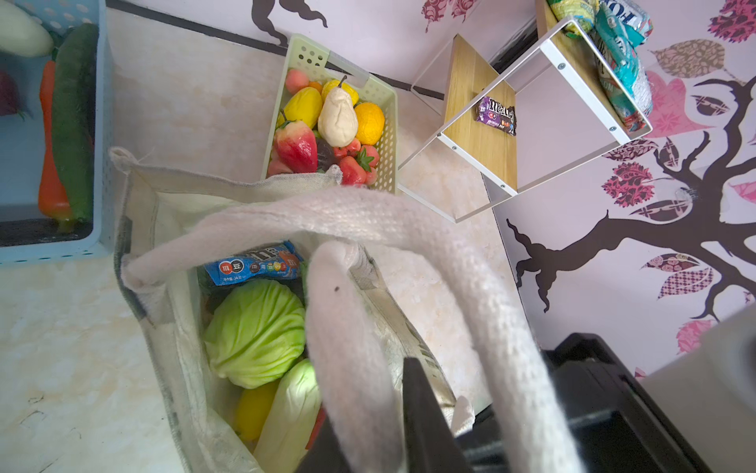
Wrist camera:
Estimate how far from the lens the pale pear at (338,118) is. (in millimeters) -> The pale pear at (338,118) lies at roughly 419 millimeters from the camera.
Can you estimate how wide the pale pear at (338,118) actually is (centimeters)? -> In reality, the pale pear at (338,118) is 6.0 centimeters wide.
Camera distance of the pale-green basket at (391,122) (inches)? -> The range from the camera to the pale-green basket at (391,122) is 20.1 inches.
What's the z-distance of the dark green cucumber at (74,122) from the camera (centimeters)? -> The depth of the dark green cucumber at (74,122) is 25.8 centimeters.
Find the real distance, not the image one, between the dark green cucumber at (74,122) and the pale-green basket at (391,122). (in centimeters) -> Measured point to point, the dark green cucumber at (74,122) and the pale-green basket at (391,122) are 41.8 centimeters apart.
